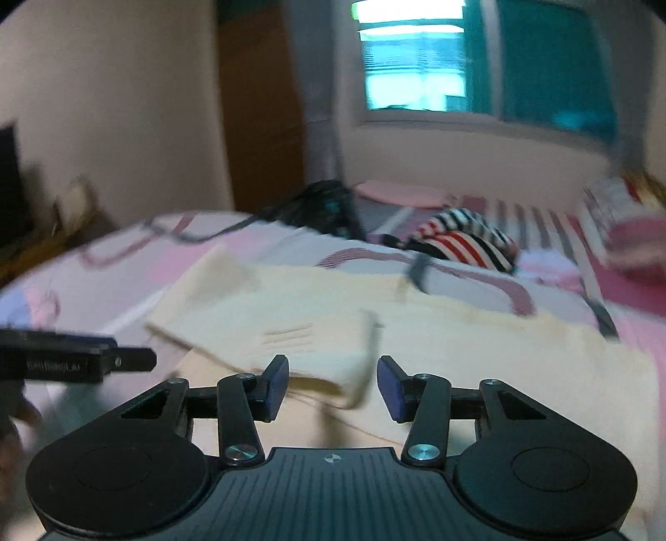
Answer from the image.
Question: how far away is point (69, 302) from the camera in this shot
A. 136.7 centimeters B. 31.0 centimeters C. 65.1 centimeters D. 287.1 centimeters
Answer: B

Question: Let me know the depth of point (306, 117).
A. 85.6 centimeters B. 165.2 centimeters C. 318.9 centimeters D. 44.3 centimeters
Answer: B

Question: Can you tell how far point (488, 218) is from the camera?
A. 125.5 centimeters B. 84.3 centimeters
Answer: A

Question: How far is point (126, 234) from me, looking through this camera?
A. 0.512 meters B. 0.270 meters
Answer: A

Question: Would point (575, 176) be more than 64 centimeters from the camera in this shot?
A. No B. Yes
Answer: B

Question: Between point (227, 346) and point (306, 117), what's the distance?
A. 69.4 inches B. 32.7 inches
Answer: A

